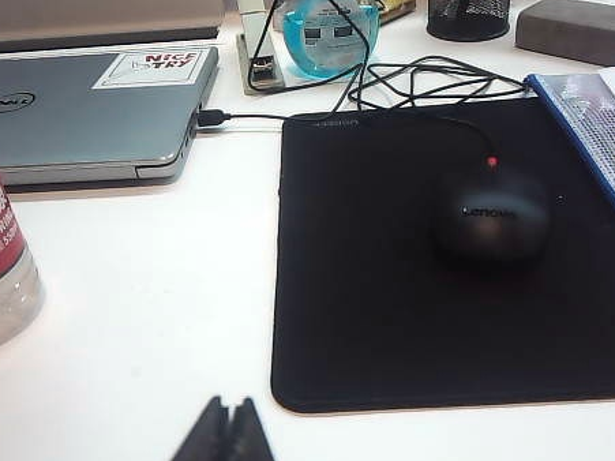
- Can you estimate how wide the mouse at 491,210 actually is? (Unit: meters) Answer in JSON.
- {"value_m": 0.058}
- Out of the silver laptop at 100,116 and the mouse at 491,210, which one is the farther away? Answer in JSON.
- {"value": "silver laptop"}
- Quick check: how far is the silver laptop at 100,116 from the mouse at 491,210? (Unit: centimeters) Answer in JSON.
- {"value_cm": 30.9}
